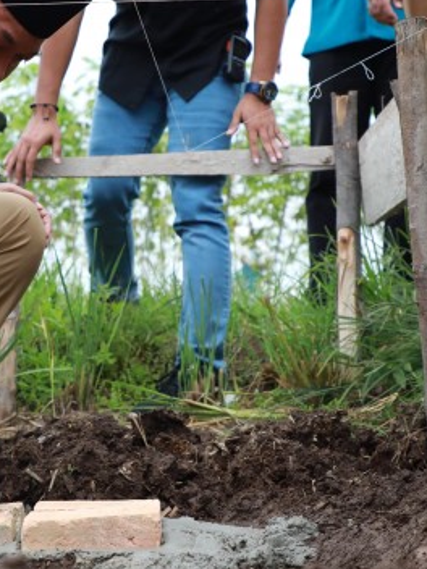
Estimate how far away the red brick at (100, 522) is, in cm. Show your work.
Edge pixels: (21, 526), (162, 525)
Physical size ≈ 26.6 cm
Size in pixels = √((162 - 21)² + (526 - 525)²) = 141 px
Focal length ≈ 1220 px
Depth = focal length × physical size / size in pixels = 1220 × 26.6 / 141 = 230.2 cm
